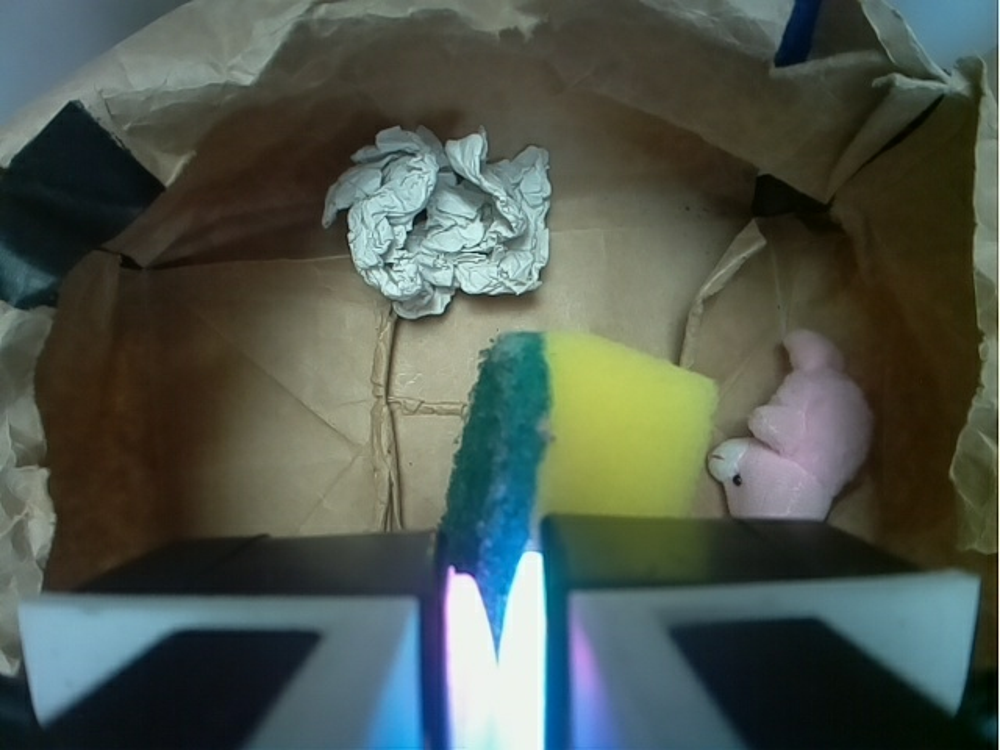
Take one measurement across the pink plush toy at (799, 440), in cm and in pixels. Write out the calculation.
Physical span ≈ 4.2 cm
Edge pixels: (755, 411), (854, 476)
Apparent span = √((854 − 755)² + (476 − 411)²) = 118 px
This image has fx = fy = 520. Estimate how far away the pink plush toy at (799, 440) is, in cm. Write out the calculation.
Depth = focal length × physical span ÷ apparent span = 520 × 4.2 ÷ 118 = 18.5 cm
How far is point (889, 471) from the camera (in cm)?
17.9
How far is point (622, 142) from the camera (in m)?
0.187
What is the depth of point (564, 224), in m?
0.197
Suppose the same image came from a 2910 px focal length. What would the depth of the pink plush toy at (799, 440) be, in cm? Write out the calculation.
Depth = focal length × physical span ÷ apparent span = 2910 × 4.2 ÷ 118 = 103.6 cm
